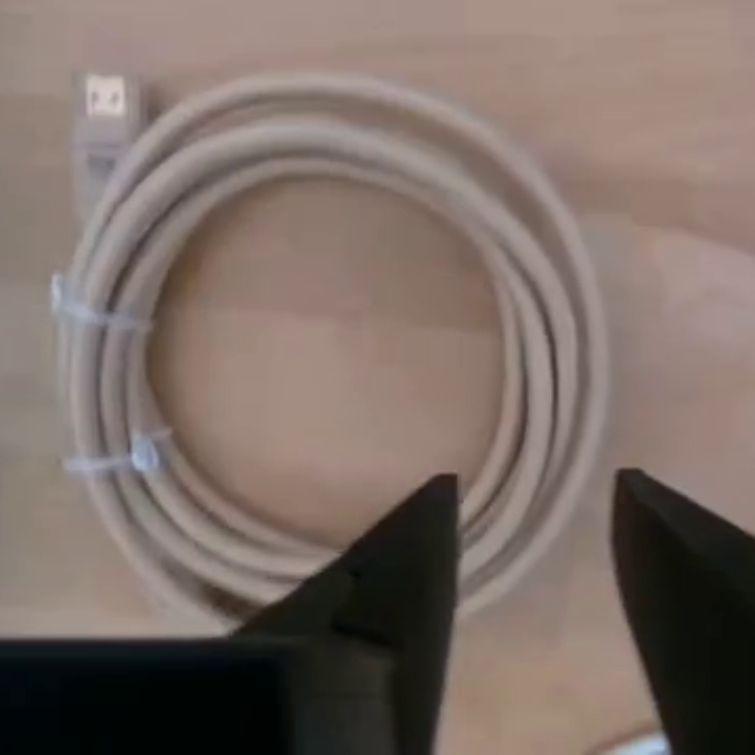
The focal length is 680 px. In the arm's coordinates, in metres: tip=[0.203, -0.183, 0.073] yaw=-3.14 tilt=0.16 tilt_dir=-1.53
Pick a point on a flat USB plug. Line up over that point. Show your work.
Flat USB plug: at (108, 99)
Where the gripper would land: (503, 392)
Error right in the picture ≈ -0.101 m
Error up in the picture ≈ 0.076 m
Picture right, in the arm's axes = (cos(yaw), sin(yaw)) = (cos(-3.14), sin(-3.14)) = (-1.000, -0.002)
Picture up, in the arm's axes = (-sin(yaw), cos(yaw)) = (0.002, -1.000)
Move = error right × picture right + error up × picture up = -0.101 × (-1.000, -0.002) + 0.076 × (0.002, -1.000) = (0.101, -0.076) m
Target = tip + move = (0.203, -0.183) + (0.101, -0.076) = (0.304, -0.259) m
Distance to move = √(0.101² + (-0.076)²) = 0.126 m
Lined up before moving (within 0.02 m)? 0.126 ≥ 0.02, so no
